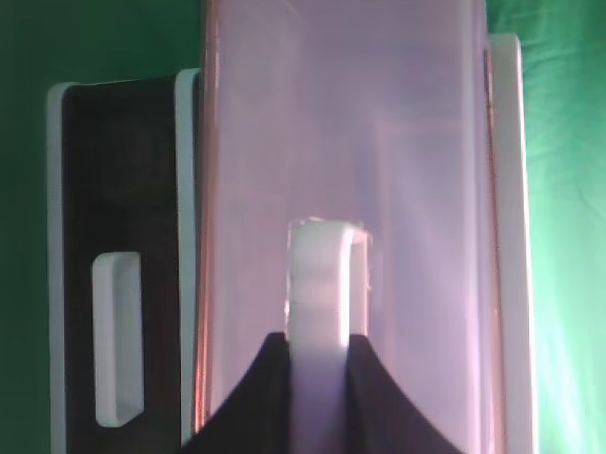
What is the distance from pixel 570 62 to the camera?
0.49 metres

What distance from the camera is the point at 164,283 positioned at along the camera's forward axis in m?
0.34

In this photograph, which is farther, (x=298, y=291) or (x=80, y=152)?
(x=80, y=152)

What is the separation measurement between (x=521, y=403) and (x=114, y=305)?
0.792 ft

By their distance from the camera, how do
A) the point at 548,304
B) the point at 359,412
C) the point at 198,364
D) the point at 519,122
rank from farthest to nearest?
the point at 548,304
the point at 198,364
the point at 519,122
the point at 359,412

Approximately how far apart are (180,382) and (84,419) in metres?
0.07

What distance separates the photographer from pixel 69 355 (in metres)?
0.35

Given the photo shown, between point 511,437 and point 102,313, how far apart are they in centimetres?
24.5

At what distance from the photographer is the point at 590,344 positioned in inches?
18.70

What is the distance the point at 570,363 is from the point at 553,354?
1.6 cm

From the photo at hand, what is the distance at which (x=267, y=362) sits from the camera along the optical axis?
0.10 metres

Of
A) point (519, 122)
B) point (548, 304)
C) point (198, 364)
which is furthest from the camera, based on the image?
point (548, 304)

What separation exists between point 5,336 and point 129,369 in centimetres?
7.6

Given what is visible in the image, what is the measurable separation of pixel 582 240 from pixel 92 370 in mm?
427

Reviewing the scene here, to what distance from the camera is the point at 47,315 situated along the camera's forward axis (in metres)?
0.36

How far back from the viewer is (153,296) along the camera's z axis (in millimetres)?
347

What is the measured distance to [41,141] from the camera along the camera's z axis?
0.36m

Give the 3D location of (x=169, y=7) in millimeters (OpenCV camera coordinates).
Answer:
(-142, -235, 556)

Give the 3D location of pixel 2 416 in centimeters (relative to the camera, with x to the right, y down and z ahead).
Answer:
(-17.9, 11.3, 31.8)

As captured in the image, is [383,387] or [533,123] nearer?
[383,387]

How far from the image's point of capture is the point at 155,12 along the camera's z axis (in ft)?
1.72

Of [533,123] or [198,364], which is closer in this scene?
[198,364]

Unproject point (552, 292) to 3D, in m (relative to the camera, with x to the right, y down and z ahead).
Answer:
(0.234, 0.061, 0.481)
